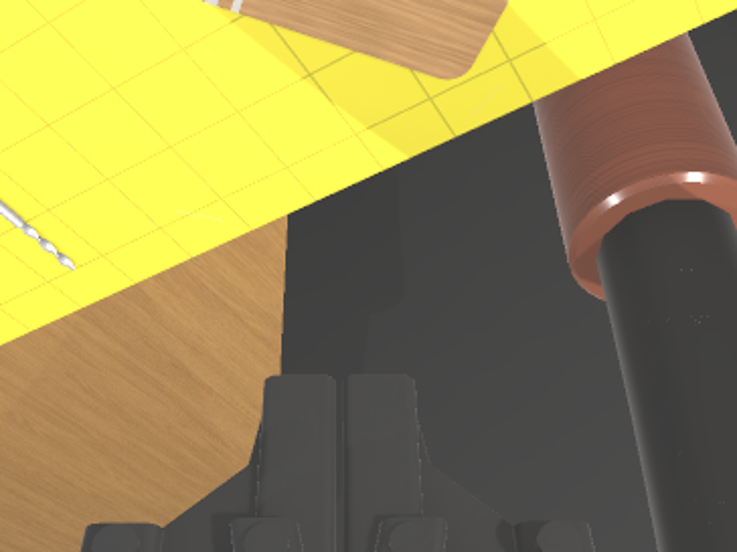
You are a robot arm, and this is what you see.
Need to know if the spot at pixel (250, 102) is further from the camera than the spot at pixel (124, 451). No.
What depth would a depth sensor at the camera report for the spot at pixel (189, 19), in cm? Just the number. 36.5
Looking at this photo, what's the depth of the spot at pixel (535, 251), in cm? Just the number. 77.1
